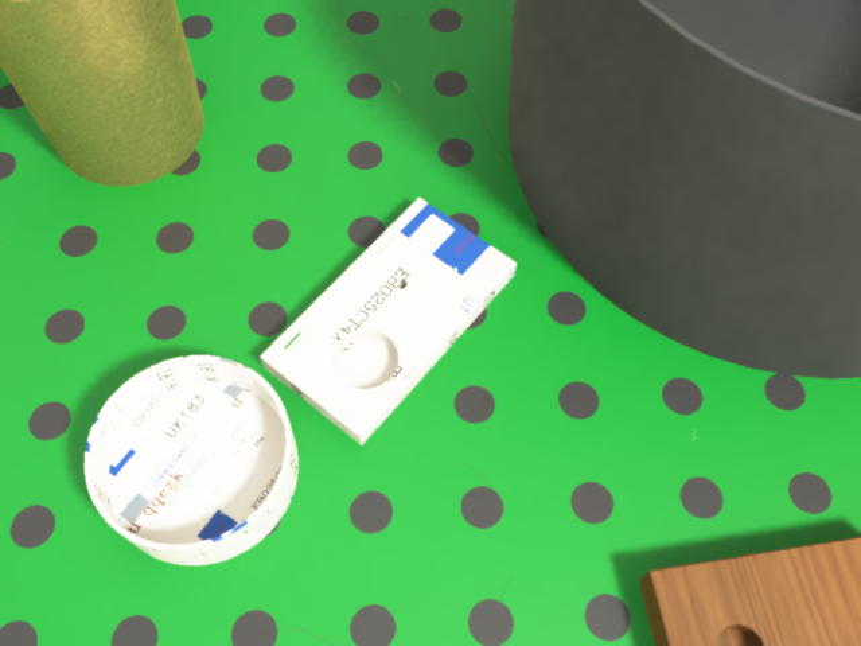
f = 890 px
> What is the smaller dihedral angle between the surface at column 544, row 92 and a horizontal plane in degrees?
88
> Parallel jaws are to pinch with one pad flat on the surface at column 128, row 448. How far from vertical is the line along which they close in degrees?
0
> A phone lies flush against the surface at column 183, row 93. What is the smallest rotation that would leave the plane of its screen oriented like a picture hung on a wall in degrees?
2
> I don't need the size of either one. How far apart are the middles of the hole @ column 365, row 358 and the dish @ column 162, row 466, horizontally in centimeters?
7
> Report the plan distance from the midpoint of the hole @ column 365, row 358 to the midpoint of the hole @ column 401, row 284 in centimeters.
3
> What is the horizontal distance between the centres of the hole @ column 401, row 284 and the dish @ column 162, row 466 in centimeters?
10
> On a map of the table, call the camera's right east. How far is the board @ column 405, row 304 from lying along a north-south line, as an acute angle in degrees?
38
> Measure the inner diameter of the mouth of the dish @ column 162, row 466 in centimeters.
6
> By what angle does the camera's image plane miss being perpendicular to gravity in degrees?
27
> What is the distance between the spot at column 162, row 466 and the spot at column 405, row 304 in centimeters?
10
